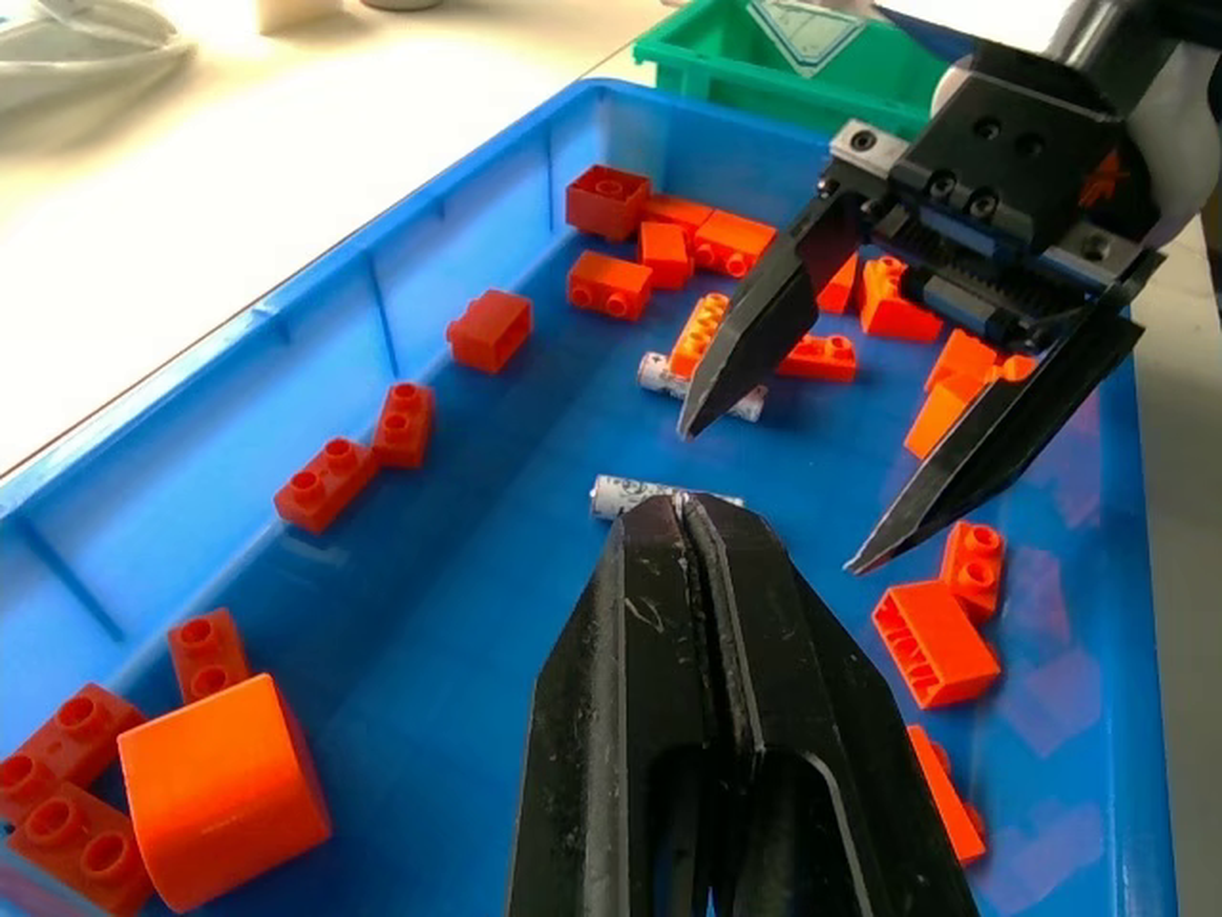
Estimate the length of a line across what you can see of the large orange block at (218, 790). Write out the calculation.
Real size ≈ 4.0 cm
Edge pixels: (182, 707), (255, 875)
Size in pixels = √((255 - 182)² + (875 - 707)²) = 183 px
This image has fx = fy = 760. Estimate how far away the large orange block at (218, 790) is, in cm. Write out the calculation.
Depth = focal length × real size / size in pixels = 760 × 4.0 / 183 = 16.6 cm
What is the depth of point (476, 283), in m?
0.31
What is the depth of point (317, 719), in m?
0.20
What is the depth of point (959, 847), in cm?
17.2
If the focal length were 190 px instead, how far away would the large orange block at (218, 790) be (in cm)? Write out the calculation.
Depth = focal length × real size / size in pixels = 190 × 4.0 / 183 = 4.2 cm
